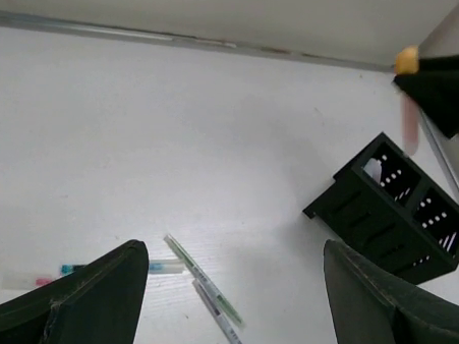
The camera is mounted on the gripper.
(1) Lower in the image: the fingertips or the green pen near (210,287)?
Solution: The green pen near (210,287).
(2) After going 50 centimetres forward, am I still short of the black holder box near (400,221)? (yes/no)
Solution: No.
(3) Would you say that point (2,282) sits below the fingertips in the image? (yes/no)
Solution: Yes.
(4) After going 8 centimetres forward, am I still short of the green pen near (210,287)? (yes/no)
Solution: Yes.
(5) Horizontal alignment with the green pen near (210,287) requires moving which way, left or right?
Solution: Left.
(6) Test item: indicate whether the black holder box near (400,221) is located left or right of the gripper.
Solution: Right.
